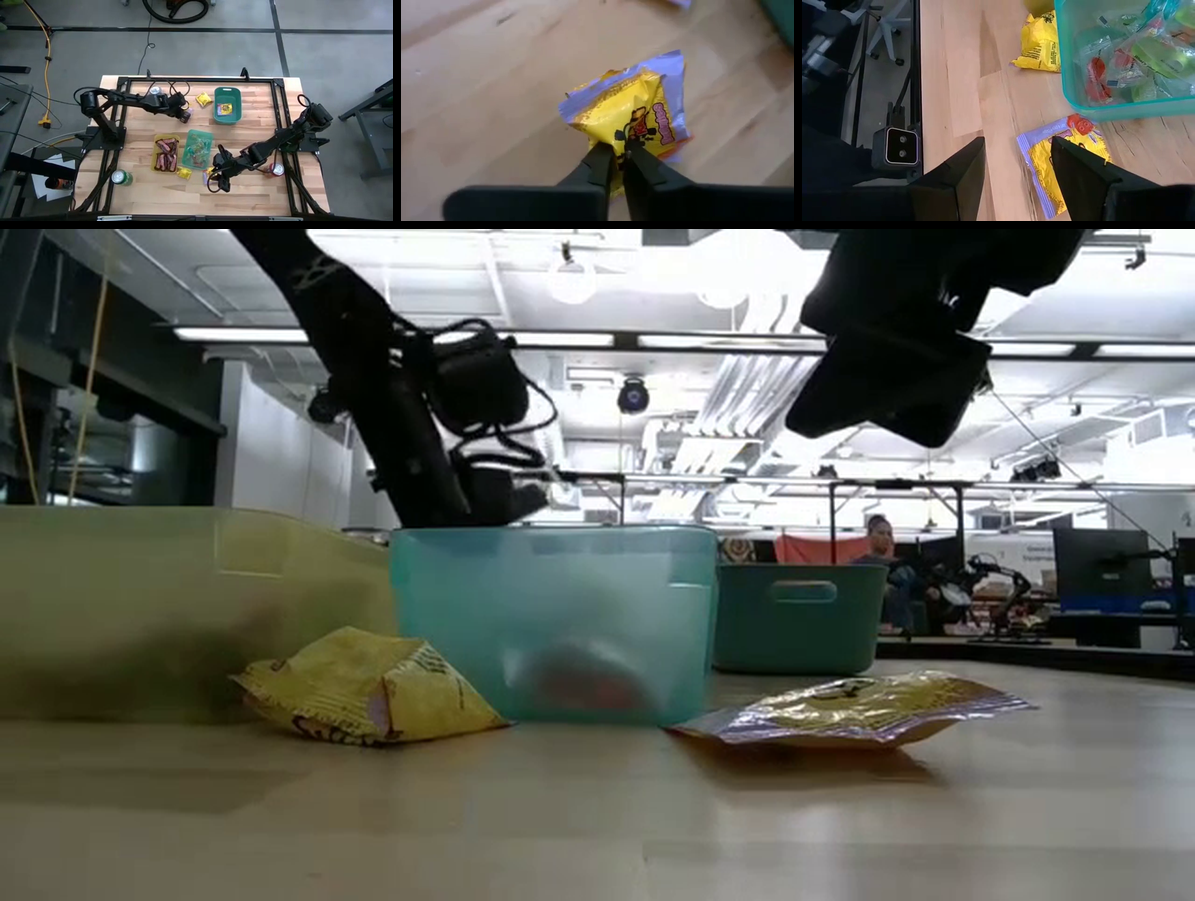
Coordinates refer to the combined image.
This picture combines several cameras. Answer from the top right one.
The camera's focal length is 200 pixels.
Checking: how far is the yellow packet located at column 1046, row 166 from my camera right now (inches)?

roughly 7.5 in

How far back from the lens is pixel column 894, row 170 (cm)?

roughly 23.4 cm

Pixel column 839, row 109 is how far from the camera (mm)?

roughly 1807 mm

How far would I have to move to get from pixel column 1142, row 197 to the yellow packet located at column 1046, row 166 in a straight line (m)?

roughly 0.148 m

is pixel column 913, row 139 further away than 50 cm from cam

no

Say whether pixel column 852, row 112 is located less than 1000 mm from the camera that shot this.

no

